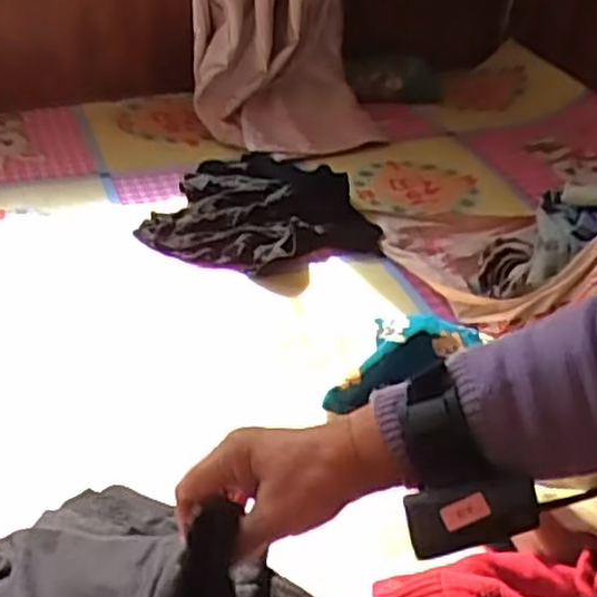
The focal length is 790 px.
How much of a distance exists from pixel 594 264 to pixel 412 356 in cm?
21.3

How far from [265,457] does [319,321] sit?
53.1cm

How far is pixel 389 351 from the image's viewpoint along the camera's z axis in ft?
2.695

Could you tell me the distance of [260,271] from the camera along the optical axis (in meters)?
1.016

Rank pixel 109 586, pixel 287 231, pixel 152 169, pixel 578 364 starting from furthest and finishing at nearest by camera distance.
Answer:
pixel 152 169 → pixel 287 231 → pixel 109 586 → pixel 578 364

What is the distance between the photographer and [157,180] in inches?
48.02

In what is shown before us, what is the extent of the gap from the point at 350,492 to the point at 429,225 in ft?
2.533

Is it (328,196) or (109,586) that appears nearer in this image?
(109,586)

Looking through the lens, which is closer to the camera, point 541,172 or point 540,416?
point 540,416

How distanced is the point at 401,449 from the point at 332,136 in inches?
38.66

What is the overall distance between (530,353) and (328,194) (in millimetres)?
744

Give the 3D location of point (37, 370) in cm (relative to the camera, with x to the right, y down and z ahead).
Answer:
(-37.8, 10.4, 113.2)

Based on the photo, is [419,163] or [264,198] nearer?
[264,198]

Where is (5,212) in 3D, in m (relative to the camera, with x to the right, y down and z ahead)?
(-0.412, -0.121, 1.103)

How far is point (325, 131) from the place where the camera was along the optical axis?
1.352m

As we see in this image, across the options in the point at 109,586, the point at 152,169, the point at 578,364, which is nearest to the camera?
the point at 578,364

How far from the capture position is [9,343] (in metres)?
1.117

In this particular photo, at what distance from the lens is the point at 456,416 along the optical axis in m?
0.428

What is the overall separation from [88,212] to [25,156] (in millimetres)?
214

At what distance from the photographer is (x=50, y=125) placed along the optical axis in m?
1.278

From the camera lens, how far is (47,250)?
1.105 metres

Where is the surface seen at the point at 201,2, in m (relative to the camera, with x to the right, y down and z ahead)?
(-0.153, -0.464, 1.253)

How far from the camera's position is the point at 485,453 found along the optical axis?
0.425 metres
